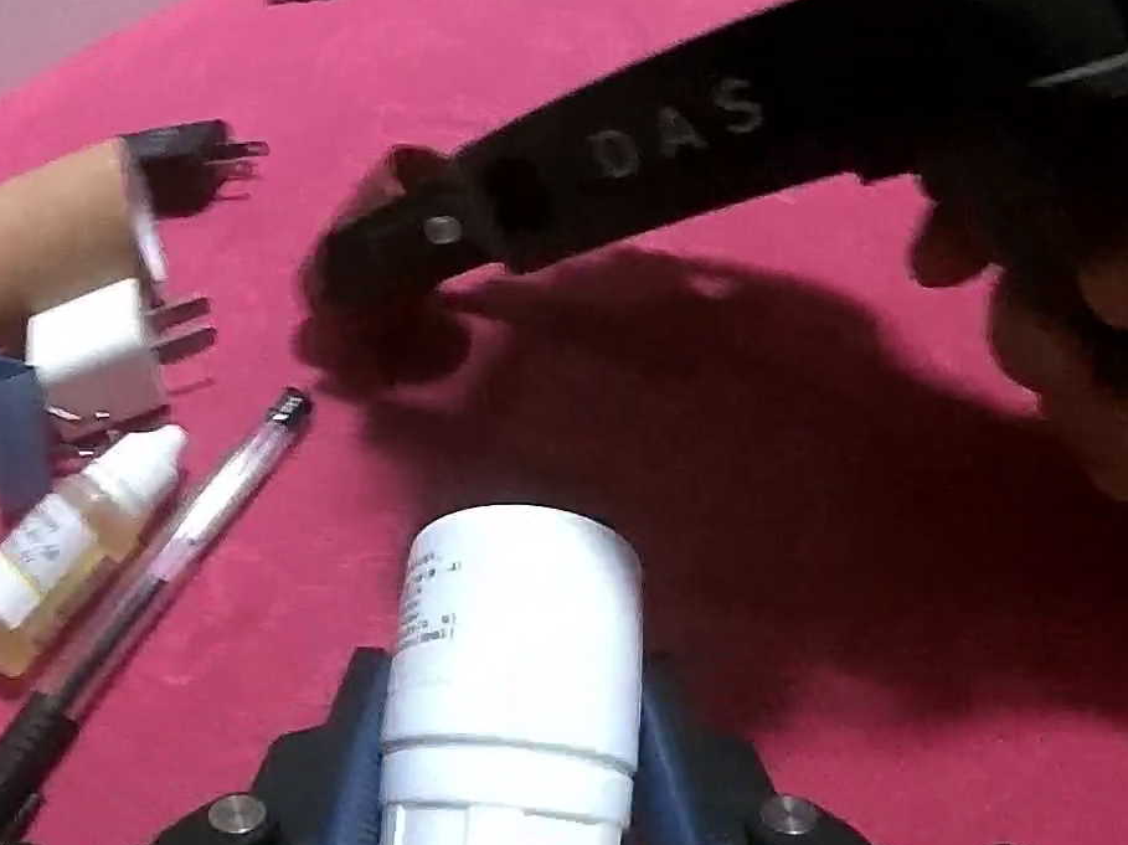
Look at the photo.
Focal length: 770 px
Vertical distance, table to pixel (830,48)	0.10 metres
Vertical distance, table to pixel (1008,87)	0.10 metres
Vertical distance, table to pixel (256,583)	0.00 metres
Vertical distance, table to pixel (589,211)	0.08 metres
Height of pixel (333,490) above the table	0.00 metres
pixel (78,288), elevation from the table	0.03 metres
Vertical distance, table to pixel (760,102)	0.09 metres
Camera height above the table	0.12 metres
